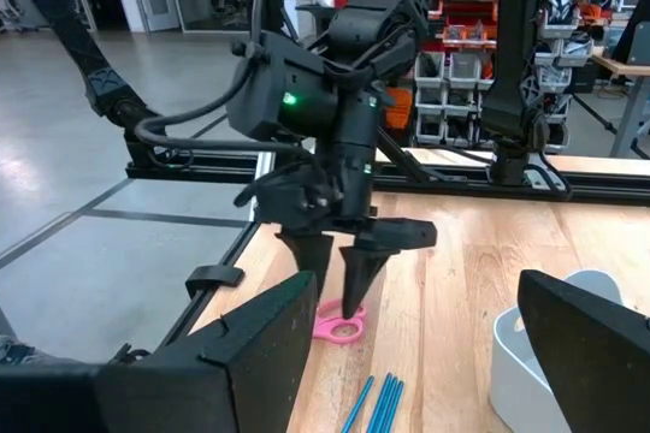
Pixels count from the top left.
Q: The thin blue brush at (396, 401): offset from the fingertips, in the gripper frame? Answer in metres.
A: right: 0.003, down: 0.198, forward: 0.152
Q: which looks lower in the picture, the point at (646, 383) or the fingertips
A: The point at (646, 383)
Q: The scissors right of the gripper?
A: No
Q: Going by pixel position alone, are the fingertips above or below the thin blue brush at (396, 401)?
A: Above
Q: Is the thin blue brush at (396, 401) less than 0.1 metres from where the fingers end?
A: No
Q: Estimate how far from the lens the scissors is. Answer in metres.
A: 0.392
